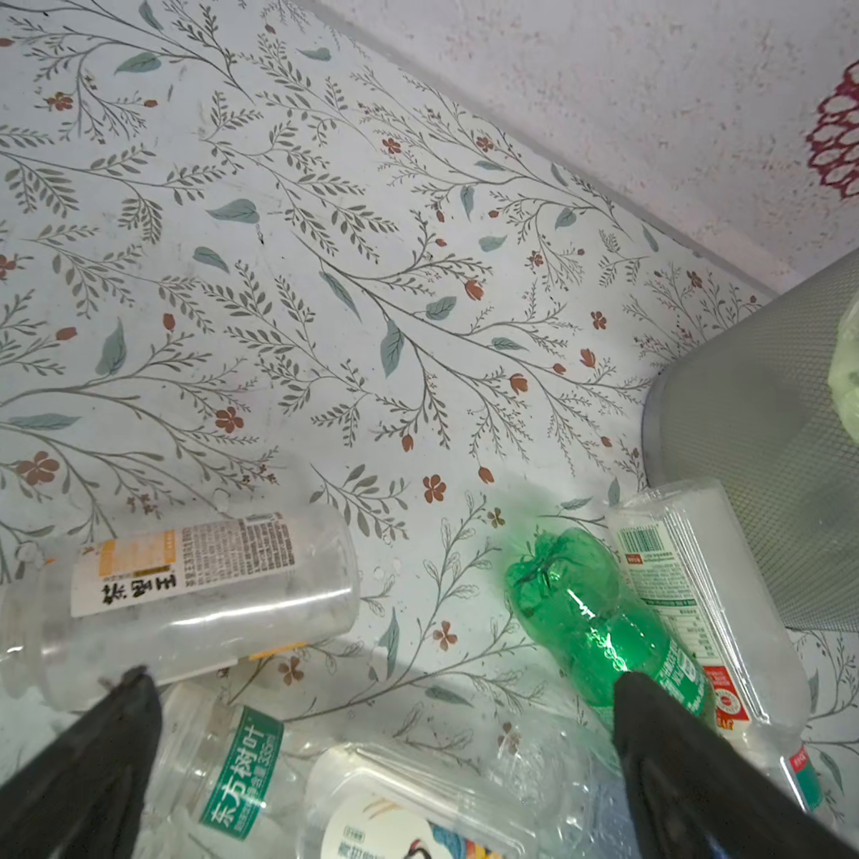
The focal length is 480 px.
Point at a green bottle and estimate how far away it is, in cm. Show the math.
Pixel: (587, 618)
Edge pixels: (561, 667), (644, 603)
Size in pixels = √((644 - 561)² + (667 - 603)²) = 105 px
Actual size ≈ 5.5 cm
Depth = focal length · actual size / size in pixels = 480 · 5.5 / 105 = 25.1 cm
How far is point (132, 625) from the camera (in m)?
0.177
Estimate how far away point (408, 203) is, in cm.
36.5
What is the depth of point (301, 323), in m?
0.303
